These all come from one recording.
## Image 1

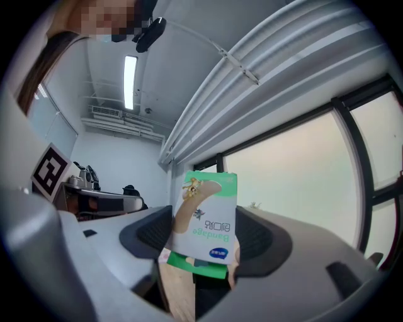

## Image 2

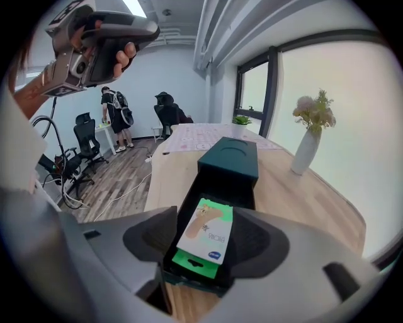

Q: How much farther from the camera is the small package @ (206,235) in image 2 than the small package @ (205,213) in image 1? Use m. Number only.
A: 0.039
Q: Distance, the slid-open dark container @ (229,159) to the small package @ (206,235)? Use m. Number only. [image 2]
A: 0.185
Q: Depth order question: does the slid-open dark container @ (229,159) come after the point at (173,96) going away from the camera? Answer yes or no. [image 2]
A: No.
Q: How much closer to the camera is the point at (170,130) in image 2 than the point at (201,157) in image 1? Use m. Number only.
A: 0.333
